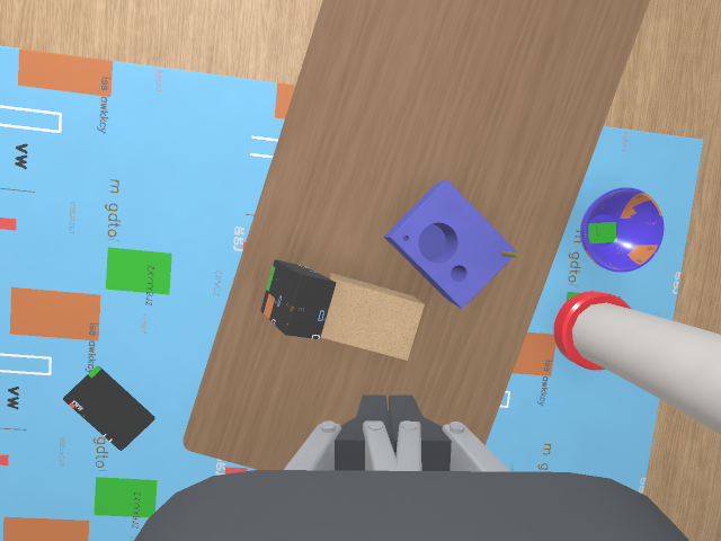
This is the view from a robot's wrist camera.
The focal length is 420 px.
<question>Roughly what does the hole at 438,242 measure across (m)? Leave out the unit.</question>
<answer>0.040</answer>
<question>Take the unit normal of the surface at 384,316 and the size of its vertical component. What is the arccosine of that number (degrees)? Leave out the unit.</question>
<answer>0</answer>
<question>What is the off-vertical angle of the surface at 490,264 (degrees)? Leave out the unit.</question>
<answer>90</answer>
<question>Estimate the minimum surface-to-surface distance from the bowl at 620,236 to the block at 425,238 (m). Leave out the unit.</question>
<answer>0.080</answer>
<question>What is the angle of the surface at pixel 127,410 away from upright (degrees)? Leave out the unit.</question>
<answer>90</answer>
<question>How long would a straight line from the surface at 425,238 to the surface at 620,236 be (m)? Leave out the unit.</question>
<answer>0.229</answer>
